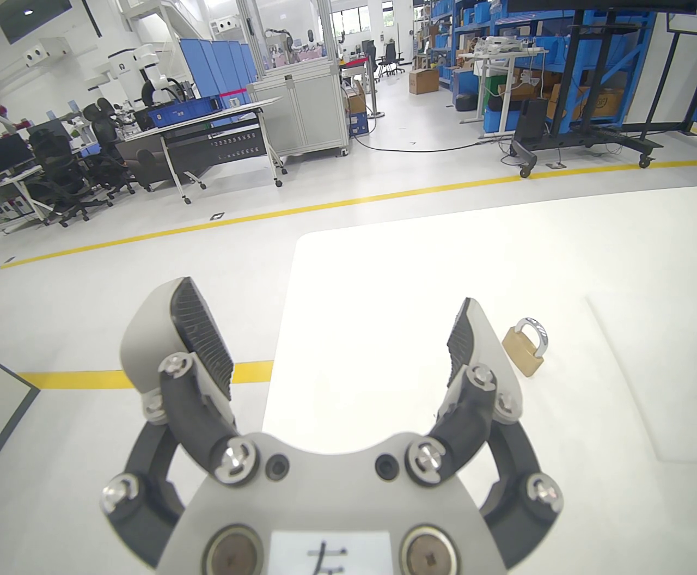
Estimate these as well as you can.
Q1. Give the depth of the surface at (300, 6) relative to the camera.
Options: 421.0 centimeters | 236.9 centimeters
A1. 236.9 centimeters

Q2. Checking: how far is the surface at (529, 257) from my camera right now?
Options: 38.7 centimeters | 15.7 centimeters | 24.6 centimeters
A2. 38.7 centimeters

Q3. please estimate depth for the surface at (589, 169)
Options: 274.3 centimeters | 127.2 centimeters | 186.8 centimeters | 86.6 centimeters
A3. 186.8 centimeters

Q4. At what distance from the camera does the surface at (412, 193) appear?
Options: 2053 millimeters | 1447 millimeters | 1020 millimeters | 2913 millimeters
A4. 2053 millimeters

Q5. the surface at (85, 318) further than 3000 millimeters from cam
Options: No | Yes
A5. No

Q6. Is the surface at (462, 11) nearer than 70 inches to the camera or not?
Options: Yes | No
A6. No

